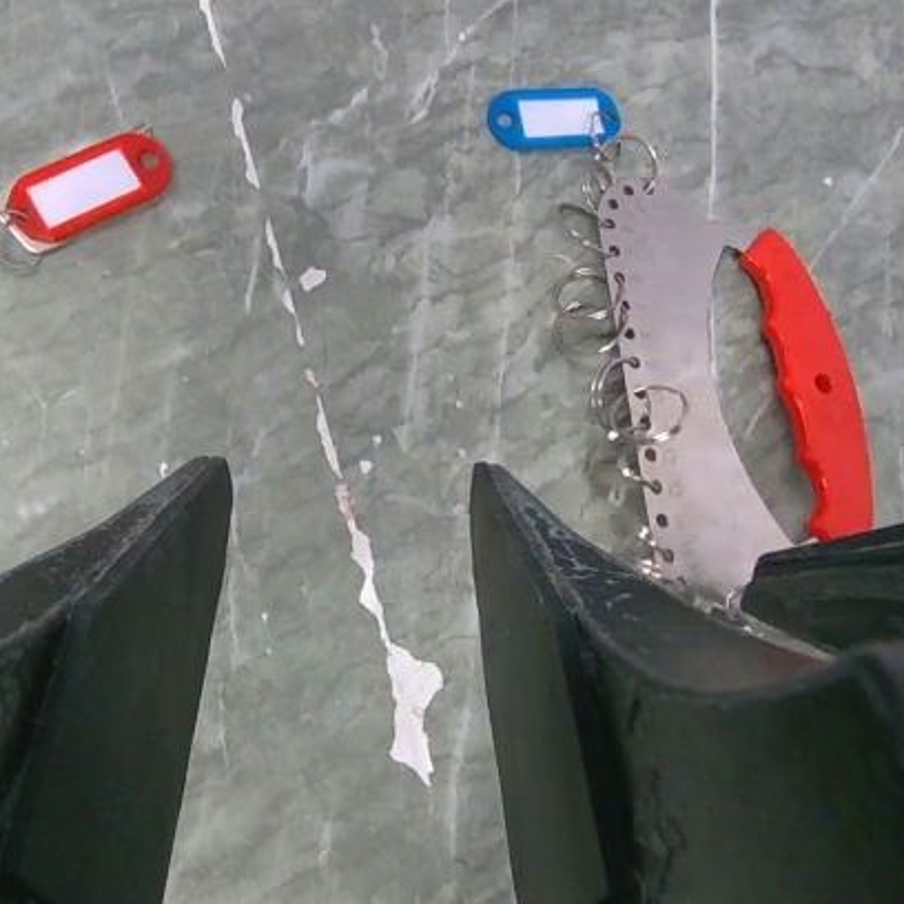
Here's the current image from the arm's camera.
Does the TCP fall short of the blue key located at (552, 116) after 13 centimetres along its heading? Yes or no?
Yes
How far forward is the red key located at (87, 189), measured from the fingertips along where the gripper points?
12.3 centimetres
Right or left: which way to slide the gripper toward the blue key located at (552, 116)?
Right
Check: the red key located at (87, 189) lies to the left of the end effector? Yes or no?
Yes
